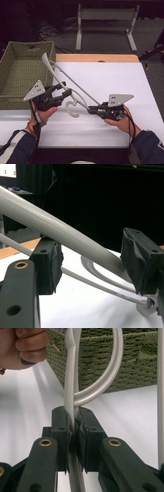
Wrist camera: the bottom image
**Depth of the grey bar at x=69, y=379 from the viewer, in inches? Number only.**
3.4

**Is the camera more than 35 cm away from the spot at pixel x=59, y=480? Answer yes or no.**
no

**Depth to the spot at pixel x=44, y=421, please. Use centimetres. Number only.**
26.6

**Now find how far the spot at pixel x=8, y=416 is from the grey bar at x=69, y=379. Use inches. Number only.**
9.0

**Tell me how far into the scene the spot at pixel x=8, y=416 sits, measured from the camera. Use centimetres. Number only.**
26.9

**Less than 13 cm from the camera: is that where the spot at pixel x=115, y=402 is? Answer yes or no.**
no

